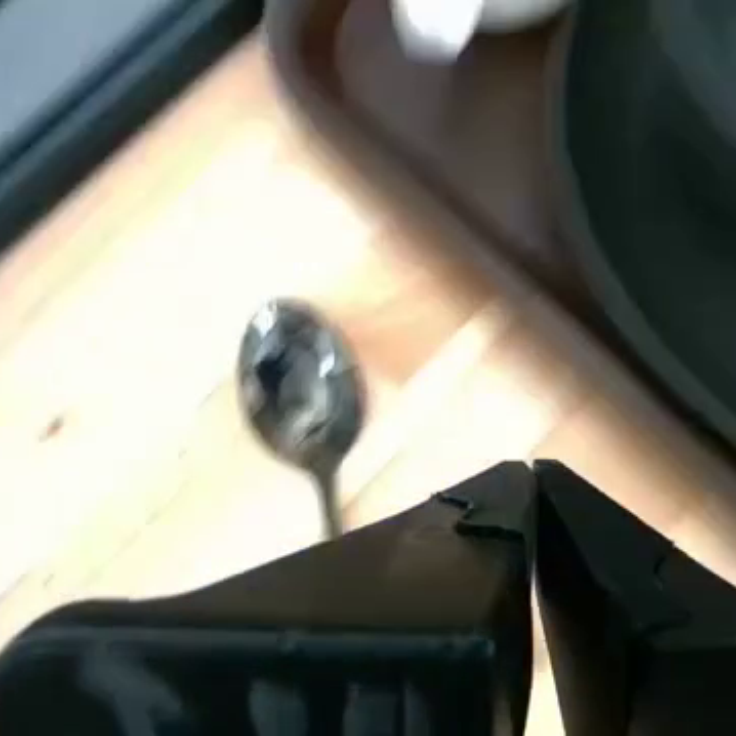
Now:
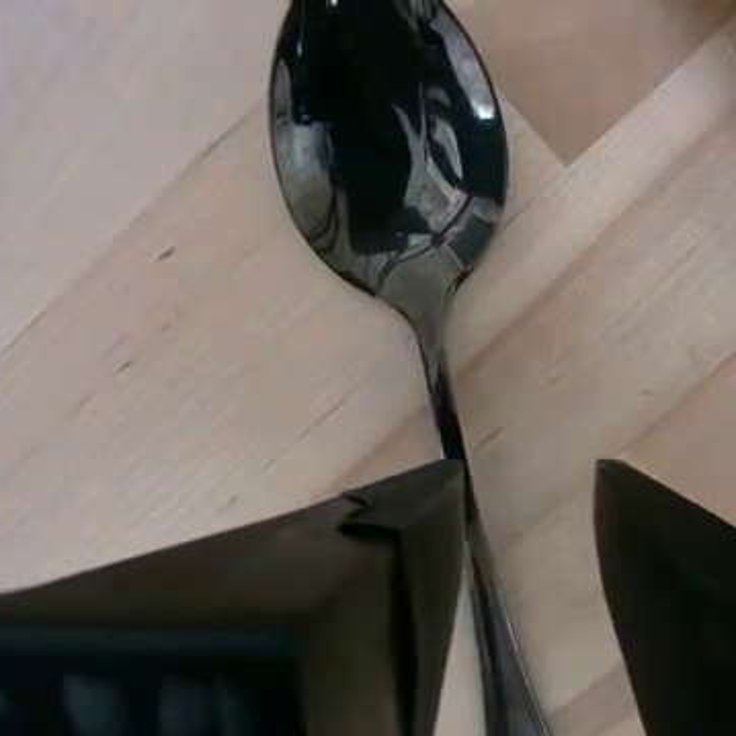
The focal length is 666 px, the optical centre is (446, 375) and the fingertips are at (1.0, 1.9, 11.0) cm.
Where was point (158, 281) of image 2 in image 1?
[178, 467]
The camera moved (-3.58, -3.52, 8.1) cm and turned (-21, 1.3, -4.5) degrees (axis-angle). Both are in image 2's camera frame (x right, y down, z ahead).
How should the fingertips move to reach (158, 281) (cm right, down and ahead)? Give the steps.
Same point in image 1: (178, 467)
Lens distortion: small
With the camera's turn undone = (178, 467) rotated by (21, -1.3, 4.5) degrees = (157, 196)
Disparity in y = 196 − 281 = -85 px
Pixels from centre = 196 − 375 = -179 px
Depth = (focal length × move down − pixels from centre × move ahead) ÷ disparity = (666 × (-3.52) − (-179) × 8.1) ÷ (-85) = (-2344.32 − (-1449.9)) ÷ (-85) = -894.42 ÷ (-85) = 10.5 cm
Right of the camera = (x − centre x) × depth ÷ focal length = (158 − 446) × 10.5 ÷ 666 = -4.5 cm
Down from the camera = (y − centre y) × depth ÷ focal length = (281 − 375) × 10.5 ÷ 666 = -1.5 cm
Offset = (right, down, depth) − fingertips = (-4.5, -1.5, 10.5) − (1.0, 1.9, 11.0) = (-5.5, -3.4, -0.5) cm
If I closed now, would that point be between the fingertips? no
